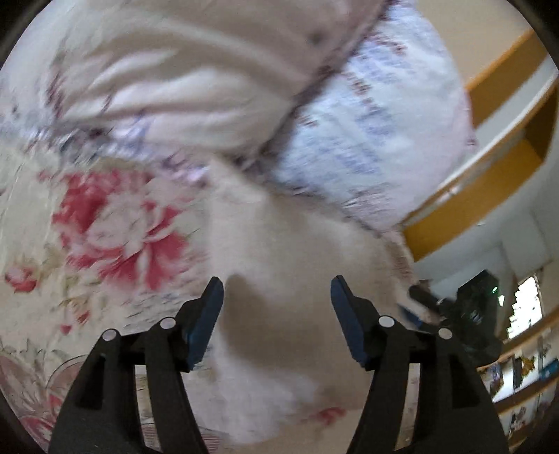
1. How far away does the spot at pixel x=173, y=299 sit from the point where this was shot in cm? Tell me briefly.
Roughly 14 cm.
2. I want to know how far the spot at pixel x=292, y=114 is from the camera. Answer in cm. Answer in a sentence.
It's roughly 25 cm from the lens.
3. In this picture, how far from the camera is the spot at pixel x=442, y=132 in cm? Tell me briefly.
Roughly 28 cm from the viewpoint.
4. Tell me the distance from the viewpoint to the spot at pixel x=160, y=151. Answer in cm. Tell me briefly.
17 cm or so.
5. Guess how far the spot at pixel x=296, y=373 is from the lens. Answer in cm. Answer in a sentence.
It's 16 cm away.
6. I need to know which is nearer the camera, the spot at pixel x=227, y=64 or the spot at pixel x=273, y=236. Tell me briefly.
Closer: the spot at pixel x=227, y=64
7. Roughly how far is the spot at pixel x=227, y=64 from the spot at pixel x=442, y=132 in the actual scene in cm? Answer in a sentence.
That's roughly 37 cm.
